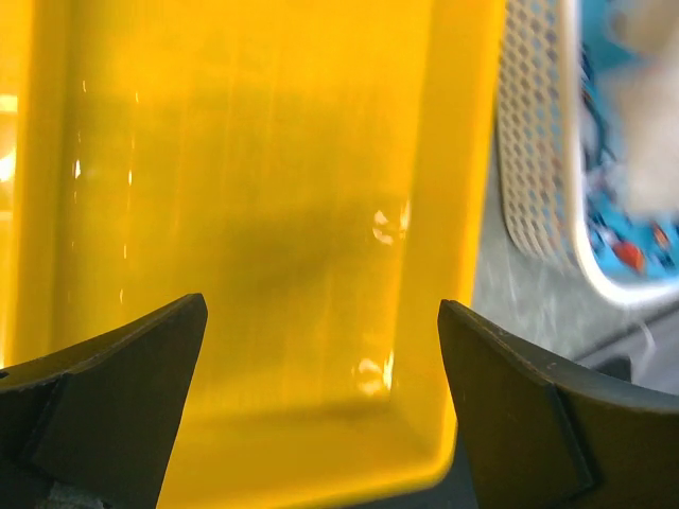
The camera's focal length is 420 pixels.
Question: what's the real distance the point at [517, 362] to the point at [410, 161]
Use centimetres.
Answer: 24 cm

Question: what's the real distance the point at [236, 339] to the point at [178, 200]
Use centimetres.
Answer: 9 cm

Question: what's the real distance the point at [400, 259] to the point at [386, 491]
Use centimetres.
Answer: 15 cm

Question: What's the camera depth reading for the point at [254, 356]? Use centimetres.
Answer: 27 cm

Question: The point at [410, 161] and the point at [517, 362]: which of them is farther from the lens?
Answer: the point at [410, 161]

